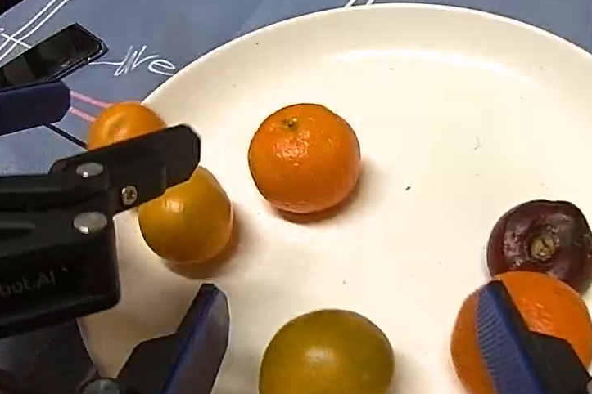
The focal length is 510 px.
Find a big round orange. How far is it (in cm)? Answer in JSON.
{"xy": [305, 160], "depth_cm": 19.2}
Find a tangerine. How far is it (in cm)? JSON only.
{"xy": [187, 226], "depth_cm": 18.0}
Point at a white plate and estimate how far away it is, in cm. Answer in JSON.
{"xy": [474, 113], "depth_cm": 24.6}
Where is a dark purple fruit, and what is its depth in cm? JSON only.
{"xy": [542, 235], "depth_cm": 16.7}
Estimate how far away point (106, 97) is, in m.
0.299
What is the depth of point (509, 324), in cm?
9.8
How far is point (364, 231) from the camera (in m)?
0.205
